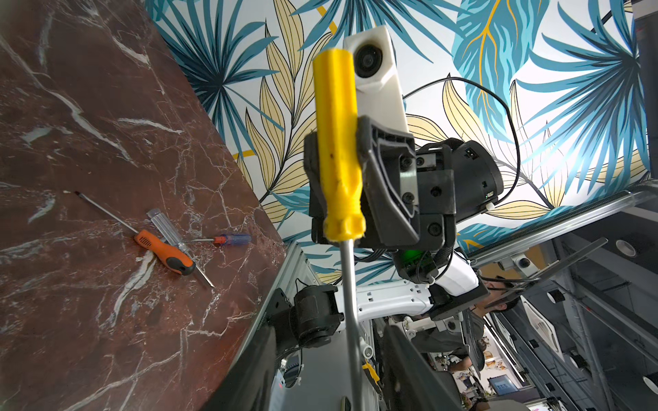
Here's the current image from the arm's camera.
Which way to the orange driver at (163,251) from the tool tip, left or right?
left
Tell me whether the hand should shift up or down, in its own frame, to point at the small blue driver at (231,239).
down
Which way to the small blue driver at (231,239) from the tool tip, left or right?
left
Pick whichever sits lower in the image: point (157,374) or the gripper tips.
point (157,374)
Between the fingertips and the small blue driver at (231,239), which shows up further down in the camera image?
the fingertips
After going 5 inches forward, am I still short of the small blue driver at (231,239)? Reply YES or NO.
YES
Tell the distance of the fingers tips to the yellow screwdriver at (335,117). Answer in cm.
8.1 centimeters
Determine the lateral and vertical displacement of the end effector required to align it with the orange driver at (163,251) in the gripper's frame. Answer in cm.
left: 22.4 centimeters, then down: 10.7 centimeters
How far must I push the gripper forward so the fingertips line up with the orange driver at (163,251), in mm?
190 millimeters
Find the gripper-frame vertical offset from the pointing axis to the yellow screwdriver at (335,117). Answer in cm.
up: 7.7 centimeters
